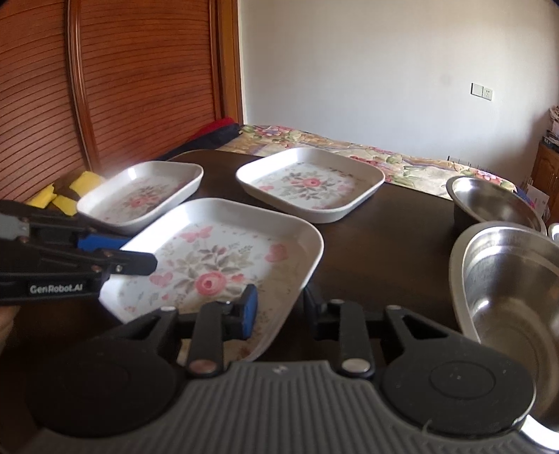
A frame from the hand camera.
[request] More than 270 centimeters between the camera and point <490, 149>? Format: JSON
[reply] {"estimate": false}
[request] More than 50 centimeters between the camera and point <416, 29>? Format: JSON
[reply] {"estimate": true}
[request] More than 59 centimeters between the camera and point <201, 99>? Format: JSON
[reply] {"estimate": true}
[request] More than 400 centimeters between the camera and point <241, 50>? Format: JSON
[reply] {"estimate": false}
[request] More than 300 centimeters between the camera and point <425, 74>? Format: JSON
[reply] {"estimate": false}
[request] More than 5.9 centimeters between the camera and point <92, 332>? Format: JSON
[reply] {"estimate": true}
